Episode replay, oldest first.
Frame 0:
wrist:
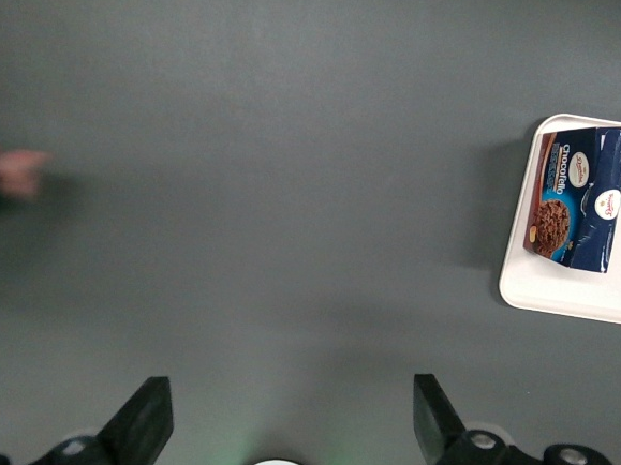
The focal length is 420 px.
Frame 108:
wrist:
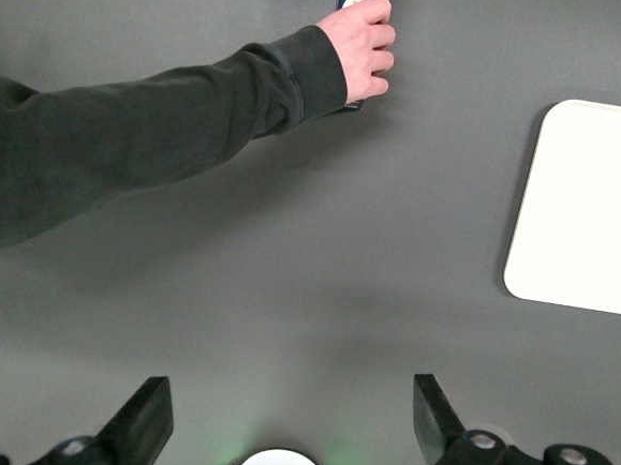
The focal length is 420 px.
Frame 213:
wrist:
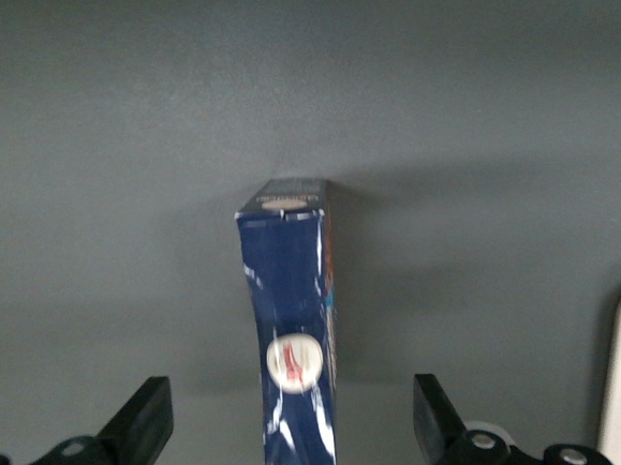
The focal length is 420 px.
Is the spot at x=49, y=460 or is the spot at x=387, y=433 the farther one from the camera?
the spot at x=387, y=433
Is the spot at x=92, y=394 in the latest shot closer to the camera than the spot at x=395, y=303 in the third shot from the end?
yes
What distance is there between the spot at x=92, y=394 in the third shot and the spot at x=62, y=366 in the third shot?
28 mm
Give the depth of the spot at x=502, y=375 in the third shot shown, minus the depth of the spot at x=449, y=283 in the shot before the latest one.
-299 mm
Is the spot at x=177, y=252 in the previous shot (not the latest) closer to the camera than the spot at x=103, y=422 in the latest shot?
no
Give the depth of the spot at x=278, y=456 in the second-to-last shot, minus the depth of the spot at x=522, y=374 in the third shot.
381 mm
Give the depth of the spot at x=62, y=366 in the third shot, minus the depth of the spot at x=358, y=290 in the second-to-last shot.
-300 mm
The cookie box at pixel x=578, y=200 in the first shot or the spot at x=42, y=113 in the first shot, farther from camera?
the spot at x=42, y=113 in the first shot
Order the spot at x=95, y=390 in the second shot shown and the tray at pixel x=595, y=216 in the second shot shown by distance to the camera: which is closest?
the tray at pixel x=595, y=216 in the second shot shown
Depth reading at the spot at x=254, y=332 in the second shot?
621 mm
